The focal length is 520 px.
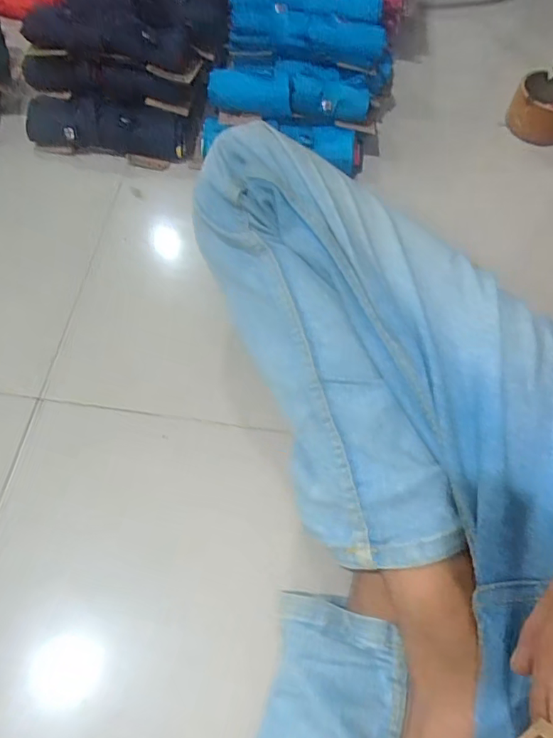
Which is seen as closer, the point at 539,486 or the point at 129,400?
the point at 539,486

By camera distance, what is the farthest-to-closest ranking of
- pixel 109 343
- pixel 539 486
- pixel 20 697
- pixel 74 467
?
pixel 109 343 > pixel 74 467 > pixel 20 697 > pixel 539 486

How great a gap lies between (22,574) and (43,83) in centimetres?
57.8

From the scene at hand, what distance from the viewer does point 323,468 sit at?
0.377 m

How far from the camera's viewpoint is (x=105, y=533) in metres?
0.443

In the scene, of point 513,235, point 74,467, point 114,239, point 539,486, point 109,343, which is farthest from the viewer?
point 513,235

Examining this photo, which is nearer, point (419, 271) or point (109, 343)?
point (419, 271)

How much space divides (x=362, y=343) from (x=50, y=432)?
288 mm

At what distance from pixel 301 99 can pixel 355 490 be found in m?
0.463

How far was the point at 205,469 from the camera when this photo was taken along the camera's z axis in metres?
0.462

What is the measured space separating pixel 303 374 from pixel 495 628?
0.193m

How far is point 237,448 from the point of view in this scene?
465 mm

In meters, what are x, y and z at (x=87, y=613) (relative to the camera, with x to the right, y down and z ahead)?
(-0.152, 0.195, 0.417)

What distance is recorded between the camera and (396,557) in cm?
33.9

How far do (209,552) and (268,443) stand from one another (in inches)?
4.15

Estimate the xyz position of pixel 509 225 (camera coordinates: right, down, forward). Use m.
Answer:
(0.298, -0.184, 0.664)

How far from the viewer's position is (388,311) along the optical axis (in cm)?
36.3

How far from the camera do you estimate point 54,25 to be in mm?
610

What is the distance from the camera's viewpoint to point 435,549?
33.0 cm

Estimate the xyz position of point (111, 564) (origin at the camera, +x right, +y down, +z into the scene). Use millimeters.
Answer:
(-137, 163, 434)

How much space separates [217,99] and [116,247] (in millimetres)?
225

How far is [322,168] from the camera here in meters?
0.412

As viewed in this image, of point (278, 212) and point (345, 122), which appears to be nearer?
point (278, 212)
